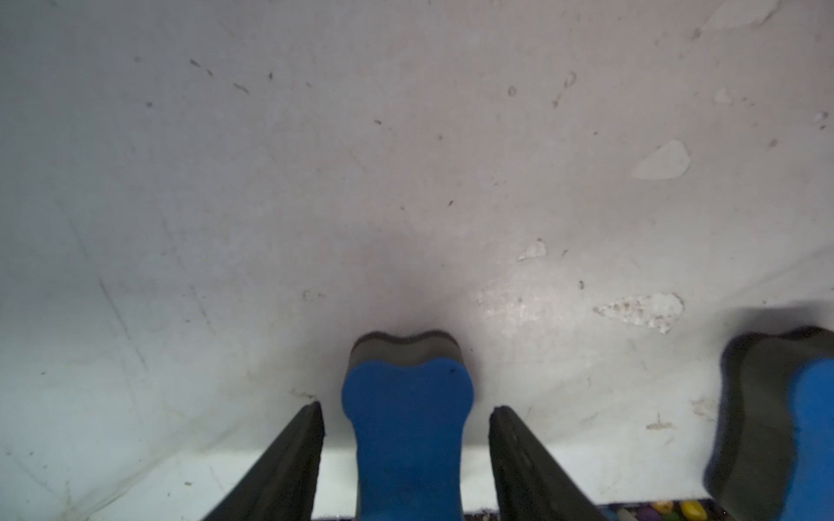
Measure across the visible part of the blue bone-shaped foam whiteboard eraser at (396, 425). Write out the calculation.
True size ~ 3.2 cm
Opposite edges: (352, 425), (464, 425)
Size in the image = 464 - 352 = 112 px
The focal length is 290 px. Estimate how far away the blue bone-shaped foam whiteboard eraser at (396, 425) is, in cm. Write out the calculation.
Distance = focal length * true size / size in the image = 290 * 3.2 / 112 = 8.3 cm
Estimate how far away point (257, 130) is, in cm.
8.6
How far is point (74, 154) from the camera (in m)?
0.085
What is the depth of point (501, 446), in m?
0.087
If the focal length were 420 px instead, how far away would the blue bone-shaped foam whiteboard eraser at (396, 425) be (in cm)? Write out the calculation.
Distance = focal length * true size / size in the image = 420 * 3.2 / 112 = 12.0 cm
